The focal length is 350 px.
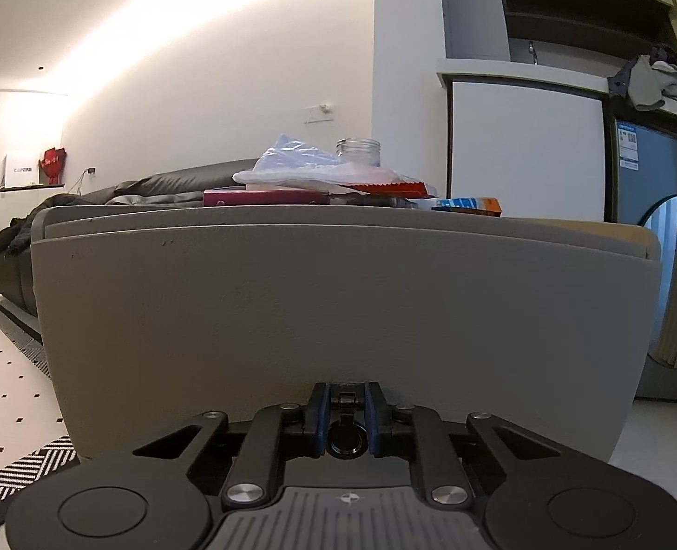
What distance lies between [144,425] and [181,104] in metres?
2.440

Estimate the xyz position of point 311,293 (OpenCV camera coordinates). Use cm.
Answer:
(-1.2, 0.8, 15.6)

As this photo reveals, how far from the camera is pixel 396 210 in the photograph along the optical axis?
170mm

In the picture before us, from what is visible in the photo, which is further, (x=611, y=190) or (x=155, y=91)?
(x=155, y=91)

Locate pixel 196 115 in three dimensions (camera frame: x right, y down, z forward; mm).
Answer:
(-924, -1066, 1966)

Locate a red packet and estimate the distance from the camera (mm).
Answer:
[388, 186], 212 mm

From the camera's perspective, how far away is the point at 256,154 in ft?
5.983

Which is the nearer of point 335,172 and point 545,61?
point 335,172

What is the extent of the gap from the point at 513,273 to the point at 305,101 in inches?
70.77

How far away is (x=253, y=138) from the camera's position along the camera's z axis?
1818 mm

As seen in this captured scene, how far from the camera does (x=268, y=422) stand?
3.31 inches

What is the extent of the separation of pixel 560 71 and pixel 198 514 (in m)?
1.122

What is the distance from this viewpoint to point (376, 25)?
3.320ft

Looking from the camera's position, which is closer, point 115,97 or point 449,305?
point 449,305

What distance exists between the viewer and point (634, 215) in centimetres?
65.6

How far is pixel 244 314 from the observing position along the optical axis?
0.515ft

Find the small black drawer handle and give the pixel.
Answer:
(346, 401)

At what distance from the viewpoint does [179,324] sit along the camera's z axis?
158 millimetres

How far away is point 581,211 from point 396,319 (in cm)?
89.9

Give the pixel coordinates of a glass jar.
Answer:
(358, 152)
